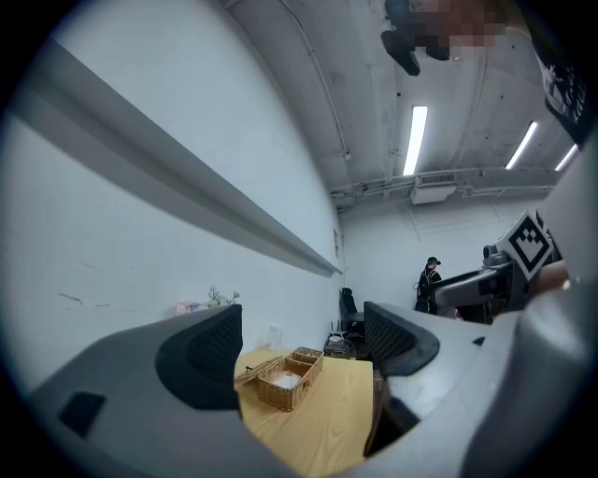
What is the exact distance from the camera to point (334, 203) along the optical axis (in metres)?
3.300

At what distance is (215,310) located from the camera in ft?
0.226

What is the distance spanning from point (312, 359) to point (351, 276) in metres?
2.833

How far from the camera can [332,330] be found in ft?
7.007

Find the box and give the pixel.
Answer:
(288, 378)

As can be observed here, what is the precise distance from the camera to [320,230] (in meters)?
1.726

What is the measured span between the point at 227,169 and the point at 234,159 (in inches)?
3.20

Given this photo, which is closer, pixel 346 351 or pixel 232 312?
pixel 232 312

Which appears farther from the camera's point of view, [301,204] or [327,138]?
[327,138]

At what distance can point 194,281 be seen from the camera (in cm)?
46.3

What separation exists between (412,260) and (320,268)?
2.256 m

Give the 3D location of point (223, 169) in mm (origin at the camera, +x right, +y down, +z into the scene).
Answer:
(-295, -262, 472)

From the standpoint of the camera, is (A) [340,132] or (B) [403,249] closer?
(A) [340,132]

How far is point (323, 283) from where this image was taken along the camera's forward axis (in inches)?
82.64

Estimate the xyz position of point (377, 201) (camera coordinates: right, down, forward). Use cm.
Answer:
(203.8, -96.1, 339.4)

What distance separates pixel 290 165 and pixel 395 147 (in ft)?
7.335

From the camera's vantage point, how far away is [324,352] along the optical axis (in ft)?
5.450

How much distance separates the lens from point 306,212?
131.5 cm
